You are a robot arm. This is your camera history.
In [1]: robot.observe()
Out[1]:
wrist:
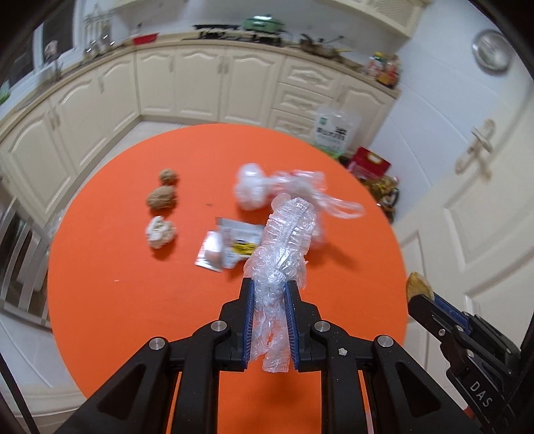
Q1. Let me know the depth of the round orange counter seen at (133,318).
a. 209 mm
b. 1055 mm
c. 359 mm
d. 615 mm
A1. a.

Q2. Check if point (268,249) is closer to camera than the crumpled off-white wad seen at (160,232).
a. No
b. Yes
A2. b.

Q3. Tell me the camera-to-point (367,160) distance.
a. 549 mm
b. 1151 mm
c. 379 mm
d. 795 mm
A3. b.

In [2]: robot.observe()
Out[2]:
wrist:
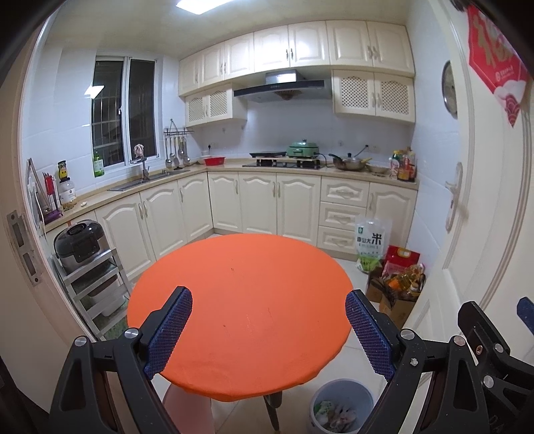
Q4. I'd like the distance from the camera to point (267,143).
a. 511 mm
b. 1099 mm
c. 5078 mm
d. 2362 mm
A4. d.

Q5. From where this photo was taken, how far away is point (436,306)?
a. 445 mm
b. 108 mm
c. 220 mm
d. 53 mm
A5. a.

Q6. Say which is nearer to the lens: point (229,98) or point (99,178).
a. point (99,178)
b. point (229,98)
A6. a.

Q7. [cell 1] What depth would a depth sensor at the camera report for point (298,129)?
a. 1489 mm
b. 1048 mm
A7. a.

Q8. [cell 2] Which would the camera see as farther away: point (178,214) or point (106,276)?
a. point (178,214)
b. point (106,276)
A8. a.

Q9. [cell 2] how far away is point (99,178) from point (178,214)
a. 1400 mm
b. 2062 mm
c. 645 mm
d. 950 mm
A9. d.

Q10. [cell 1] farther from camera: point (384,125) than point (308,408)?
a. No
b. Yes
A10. b.

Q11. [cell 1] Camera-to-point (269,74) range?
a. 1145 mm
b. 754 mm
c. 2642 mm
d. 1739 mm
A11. a.

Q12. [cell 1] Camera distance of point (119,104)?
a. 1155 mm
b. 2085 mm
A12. a.

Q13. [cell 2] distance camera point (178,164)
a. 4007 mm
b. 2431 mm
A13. b.

